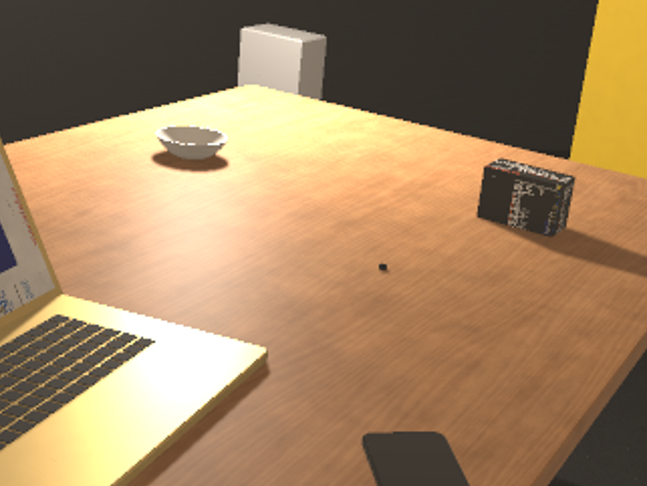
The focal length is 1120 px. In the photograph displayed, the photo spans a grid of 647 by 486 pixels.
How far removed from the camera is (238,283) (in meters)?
1.301

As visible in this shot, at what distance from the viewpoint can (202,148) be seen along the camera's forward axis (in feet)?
5.614

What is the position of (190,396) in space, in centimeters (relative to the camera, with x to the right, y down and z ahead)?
(-11.9, 13.7, 101.4)

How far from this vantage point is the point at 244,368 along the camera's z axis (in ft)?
3.530

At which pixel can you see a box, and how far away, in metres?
(525, 196), 1.571 metres

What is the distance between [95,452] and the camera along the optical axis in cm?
91.3

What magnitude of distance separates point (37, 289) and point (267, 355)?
0.808 ft

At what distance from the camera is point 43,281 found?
117.7cm

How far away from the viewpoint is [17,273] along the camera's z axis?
1.146 m

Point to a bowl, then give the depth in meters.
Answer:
(192, 136), 1.799 meters

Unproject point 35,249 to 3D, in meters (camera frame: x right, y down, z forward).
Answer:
(-0.292, 0.007, 1.177)

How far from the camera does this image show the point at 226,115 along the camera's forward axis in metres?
2.010

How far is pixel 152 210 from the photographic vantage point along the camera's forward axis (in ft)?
4.938
